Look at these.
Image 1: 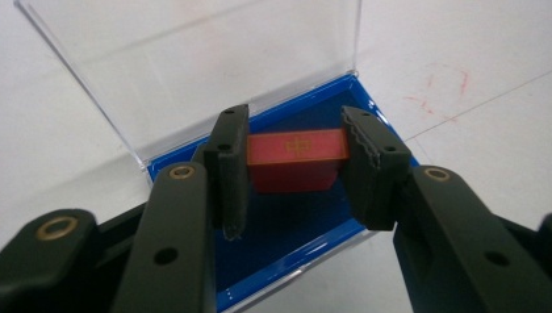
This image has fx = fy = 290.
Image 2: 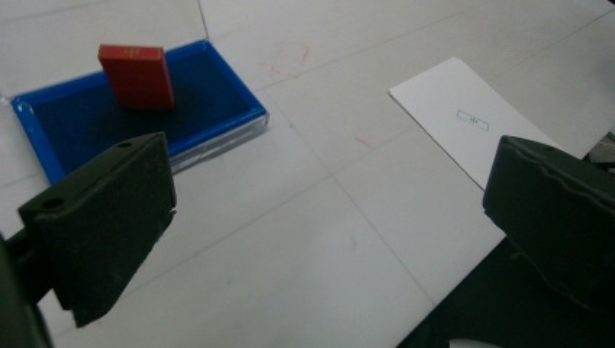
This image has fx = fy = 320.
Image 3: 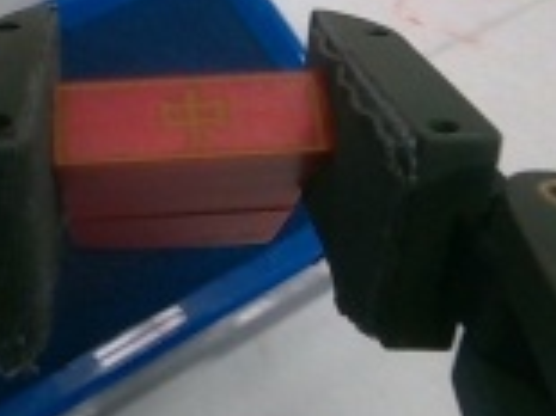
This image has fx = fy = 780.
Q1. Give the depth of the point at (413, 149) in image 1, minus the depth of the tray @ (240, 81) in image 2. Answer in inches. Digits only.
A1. -2.1

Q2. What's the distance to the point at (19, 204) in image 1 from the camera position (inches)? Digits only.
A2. 6.1

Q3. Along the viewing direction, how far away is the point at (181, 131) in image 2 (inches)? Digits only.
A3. 8.0

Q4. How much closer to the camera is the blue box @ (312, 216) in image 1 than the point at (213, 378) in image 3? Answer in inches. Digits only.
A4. 1.0

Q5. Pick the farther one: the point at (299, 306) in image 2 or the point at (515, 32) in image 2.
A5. point at (515, 32) in image 2

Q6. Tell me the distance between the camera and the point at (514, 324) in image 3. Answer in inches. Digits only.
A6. 3.2

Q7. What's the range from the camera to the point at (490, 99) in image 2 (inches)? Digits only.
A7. 11.9

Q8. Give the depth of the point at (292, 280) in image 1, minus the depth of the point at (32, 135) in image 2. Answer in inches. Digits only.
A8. -1.4

